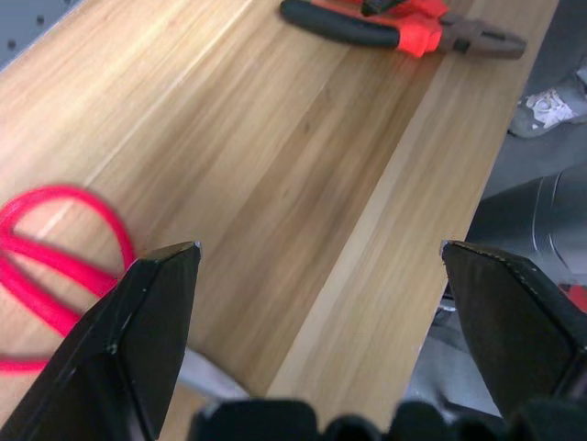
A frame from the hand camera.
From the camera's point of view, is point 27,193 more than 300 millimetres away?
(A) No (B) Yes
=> A
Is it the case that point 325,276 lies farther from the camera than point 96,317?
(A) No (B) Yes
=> B
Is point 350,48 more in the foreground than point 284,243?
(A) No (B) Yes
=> A
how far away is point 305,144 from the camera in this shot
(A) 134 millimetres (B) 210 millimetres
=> B
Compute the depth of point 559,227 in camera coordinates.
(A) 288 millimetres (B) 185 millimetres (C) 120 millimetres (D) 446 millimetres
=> A
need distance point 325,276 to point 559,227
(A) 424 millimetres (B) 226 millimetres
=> B
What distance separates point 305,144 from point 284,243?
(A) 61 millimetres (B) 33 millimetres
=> A
